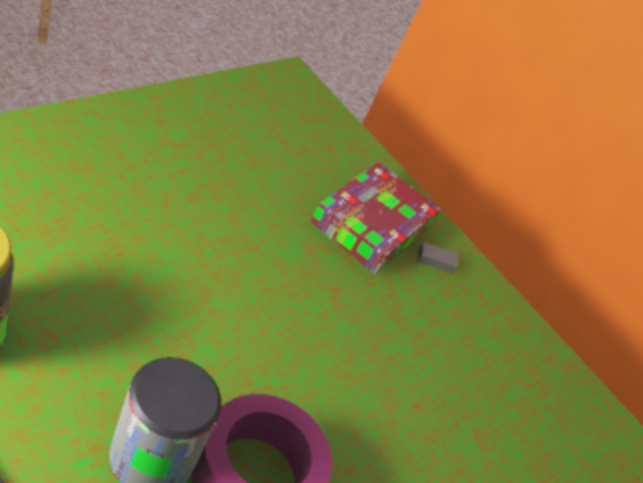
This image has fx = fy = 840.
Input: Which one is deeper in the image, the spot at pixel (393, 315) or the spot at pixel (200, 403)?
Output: It's the spot at pixel (393, 315).
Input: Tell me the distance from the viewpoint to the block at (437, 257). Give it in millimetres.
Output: Somewhere near 1001mm.
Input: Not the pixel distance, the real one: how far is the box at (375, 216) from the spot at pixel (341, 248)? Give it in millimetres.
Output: 53mm or so.
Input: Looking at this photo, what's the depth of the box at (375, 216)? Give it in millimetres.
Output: I'd estimate 980mm.
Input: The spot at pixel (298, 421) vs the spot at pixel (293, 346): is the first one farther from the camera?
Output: no
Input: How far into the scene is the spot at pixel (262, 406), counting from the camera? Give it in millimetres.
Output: Estimated at 734mm.
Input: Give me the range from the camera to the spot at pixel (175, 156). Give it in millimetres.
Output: 986mm, roughly.
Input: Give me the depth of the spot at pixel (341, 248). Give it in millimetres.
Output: Depth: 975mm.
